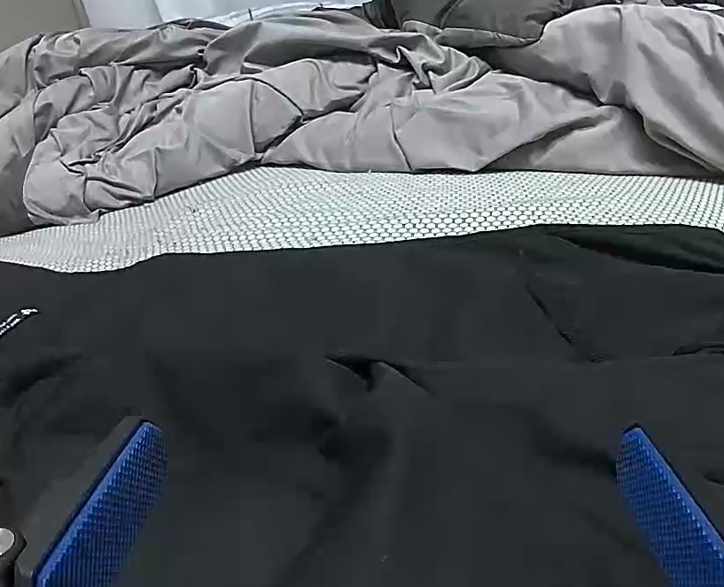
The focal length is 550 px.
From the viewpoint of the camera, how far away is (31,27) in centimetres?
132.3

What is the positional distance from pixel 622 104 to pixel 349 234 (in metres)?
0.345

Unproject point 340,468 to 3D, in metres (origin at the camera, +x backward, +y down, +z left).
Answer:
(-0.197, 0.065, 0.008)

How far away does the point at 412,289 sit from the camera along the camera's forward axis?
36.8 centimetres

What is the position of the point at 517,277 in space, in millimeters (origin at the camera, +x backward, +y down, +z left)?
(-356, -10, -103)

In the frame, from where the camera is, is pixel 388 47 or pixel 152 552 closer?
pixel 152 552

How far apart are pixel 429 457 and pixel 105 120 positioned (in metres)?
0.818

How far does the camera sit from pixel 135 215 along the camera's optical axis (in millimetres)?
663

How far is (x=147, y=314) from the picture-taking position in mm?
386

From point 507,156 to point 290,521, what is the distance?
1.686ft

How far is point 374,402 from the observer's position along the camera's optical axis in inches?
8.17

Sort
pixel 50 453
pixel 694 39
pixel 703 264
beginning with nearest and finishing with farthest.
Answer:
1. pixel 50 453
2. pixel 703 264
3. pixel 694 39

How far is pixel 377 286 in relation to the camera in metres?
0.379

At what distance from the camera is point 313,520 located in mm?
179

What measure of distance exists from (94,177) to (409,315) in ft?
1.850

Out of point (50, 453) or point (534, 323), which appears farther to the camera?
point (534, 323)

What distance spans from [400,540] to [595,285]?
22.9 cm

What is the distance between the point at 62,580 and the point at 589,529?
146 millimetres

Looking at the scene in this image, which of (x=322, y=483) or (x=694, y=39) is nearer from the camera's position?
(x=322, y=483)

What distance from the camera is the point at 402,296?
36.3 cm

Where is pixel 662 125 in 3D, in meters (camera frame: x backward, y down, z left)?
(-0.498, -0.174, -0.314)

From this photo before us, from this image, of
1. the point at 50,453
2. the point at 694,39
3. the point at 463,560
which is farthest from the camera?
the point at 694,39

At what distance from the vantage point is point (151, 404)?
0.255 meters
